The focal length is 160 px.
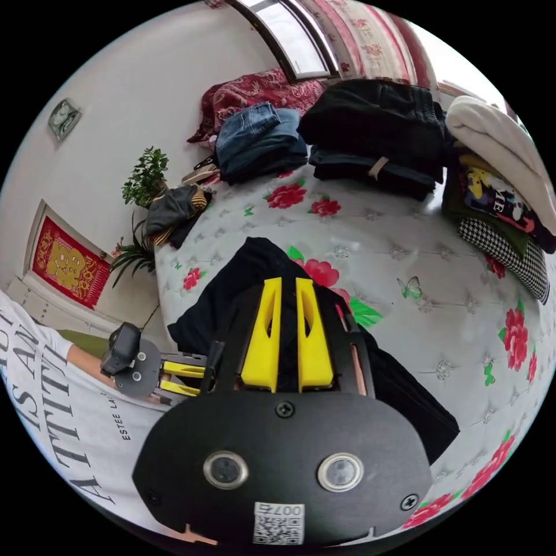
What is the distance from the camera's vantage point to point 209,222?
0.637m

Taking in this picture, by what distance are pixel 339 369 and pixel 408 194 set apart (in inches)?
21.47

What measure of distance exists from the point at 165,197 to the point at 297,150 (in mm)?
666

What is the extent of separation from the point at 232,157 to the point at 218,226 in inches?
12.02

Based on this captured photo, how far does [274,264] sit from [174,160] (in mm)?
1615

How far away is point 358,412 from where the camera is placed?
0.040 metres

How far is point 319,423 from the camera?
1.53 inches

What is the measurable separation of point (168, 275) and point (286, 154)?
702mm

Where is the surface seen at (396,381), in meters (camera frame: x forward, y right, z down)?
(0.171, 0.171, 0.143)

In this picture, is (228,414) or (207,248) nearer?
(228,414)

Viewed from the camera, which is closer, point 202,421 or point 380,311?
point 202,421

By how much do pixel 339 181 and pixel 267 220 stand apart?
28.2 centimetres

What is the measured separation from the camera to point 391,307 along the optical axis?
0.832 ft

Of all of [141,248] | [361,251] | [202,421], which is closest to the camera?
[202,421]

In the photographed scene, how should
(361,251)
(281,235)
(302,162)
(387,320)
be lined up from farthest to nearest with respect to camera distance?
(302,162)
(281,235)
(361,251)
(387,320)

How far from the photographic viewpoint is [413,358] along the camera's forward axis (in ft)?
0.649

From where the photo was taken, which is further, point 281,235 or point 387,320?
point 281,235

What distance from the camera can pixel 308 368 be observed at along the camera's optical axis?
6.2 cm

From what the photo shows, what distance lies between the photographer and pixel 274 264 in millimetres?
300

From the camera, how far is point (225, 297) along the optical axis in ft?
1.107

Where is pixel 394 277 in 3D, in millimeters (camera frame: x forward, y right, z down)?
(276, 232, -11)

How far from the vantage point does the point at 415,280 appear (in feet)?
0.837

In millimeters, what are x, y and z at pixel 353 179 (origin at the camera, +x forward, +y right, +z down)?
(448, 252, -346)
